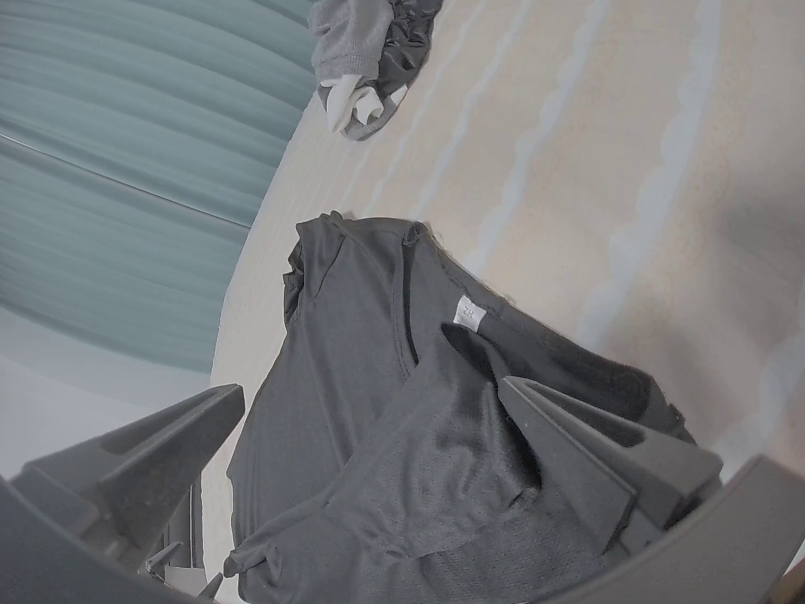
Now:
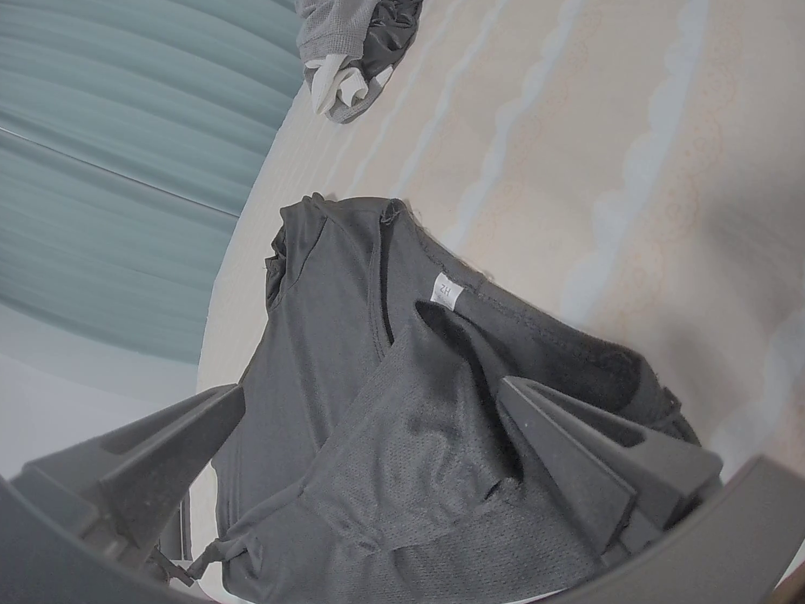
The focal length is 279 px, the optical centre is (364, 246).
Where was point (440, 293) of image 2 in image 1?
[464, 315]
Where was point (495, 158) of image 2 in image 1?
[514, 186]
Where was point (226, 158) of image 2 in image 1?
[237, 169]
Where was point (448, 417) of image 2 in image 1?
[474, 433]
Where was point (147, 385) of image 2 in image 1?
[157, 394]
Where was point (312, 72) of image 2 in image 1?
[326, 90]
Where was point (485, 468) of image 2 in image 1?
[509, 479]
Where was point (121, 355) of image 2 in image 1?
[131, 364]
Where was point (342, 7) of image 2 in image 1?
[357, 28]
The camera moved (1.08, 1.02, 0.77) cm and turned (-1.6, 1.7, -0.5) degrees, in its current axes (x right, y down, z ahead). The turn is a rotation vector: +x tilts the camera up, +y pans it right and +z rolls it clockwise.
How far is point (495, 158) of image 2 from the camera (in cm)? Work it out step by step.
Match in image 1: (514, 186)
Lens distortion: too large to triangulate
Depth by eye ~ 14.5 cm
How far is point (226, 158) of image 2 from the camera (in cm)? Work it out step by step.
Match in image 1: (237, 169)
Lens distortion: too large to triangulate
Depth by eye ~ 144.7 cm
